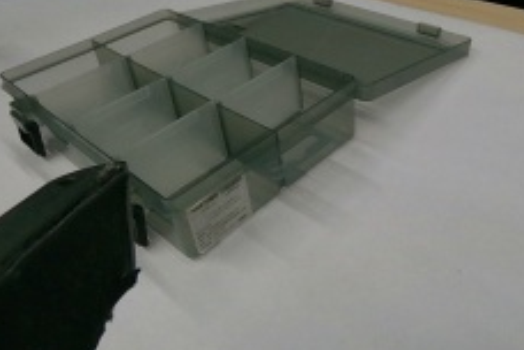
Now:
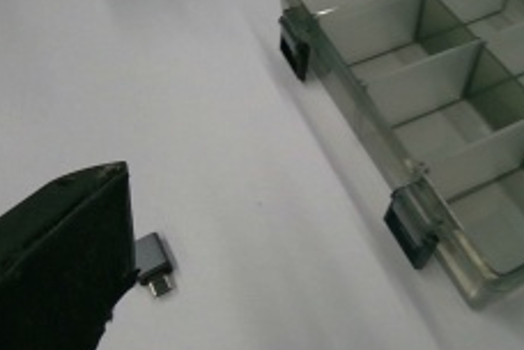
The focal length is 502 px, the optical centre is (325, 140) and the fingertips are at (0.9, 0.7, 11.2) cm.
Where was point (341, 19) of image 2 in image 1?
[55, 92]
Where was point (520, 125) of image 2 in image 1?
[193, 115]
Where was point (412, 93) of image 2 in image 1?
[125, 127]
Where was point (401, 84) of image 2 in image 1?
[104, 117]
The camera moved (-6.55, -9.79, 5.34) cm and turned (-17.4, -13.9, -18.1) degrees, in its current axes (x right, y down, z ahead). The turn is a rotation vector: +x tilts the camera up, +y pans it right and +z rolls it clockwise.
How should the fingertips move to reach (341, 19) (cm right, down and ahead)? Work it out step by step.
In image 1: (55, 92)
Lens distortion: small
Without the rotation = (55, 92) rotated by (17.4, 13.9, 18.1) degrees = (229, -124)
Disparity in y = -124 − 19 = -143 px
Pixels from centre = -124 − 140 = -264 px
Depth = (focal length × move down − pixels from centre × move ahead) / disparity = (502 × (-9.79) − (-264) × 5.34) / (-143) = (-4914.58 − (-1409.76)) / (-143) = -3504.82 / (-143) = 24.5 cm
Right of the camera = (x − centre x) × depth / focal length = (341 − 325) × 24.5 / 502 = 0.8 cm
Down from the camera = (y − centre y) × depth / focal length = (19 − 140) × 24.5 / 502 = -5.9 cm
Offset = (right, down, depth) − fingertips = (0.8, -5.9, 24.5) − (0.9, 0.7, 11.2) = (-0.1, -6.6, 13.3) cm
Would closing now pinch that exact spot? no
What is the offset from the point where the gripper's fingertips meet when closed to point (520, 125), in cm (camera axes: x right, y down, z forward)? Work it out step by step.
In image 1: (193, 115)
Lens distortion: small
Without the rotation = (193, 115) rotated by (17.4, 13.9, 18.1) degrees = (351, -63)
Disparity in y = -63 − 125 = -188 px
Pixels from centre = -63 − 140 = -203 px
Depth = (focal length × move down − pixels from centre × move ahead) / disparity = (502 × (-9.79) − (-203) × 5.34) / (-188) = (-4914.58 − (-1084.02)) / (-188) = -3830.56 / (-188) = 20.4 cm
Right of the camera = (x − centre x) × depth / focal length = (520 − 325) × 20.4 / 502 = 7.9 cm
Down from the camera = (y − centre y) × depth / focal length = (125 − 140) × 20.4 / 502 = -0.6 cm
Offset = (right, down, depth) − fingertips = (7.9, -0.6, 20.4) − (0.9, 0.7, 11.2) = (7.0, -1.3, 9.2) cm
Would closing now pinch that exact spot? no
